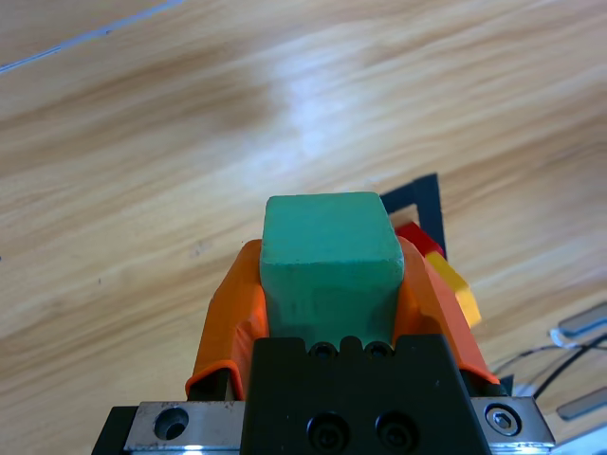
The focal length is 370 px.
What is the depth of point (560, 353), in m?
0.44
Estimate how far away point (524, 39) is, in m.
0.24
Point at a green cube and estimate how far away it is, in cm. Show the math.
Pixel: (331, 261)
Opposite edges: (260, 272), (403, 268)
Span in pixels = √((403 − 260)² + (272 − 268)²) = 143 px
Actual span ≈ 4.1 cm
Distance from the camera = focal length × actual span / span in pixels = 370 × 4.1 / 143 = 10.6 cm
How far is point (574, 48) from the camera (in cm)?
25.0
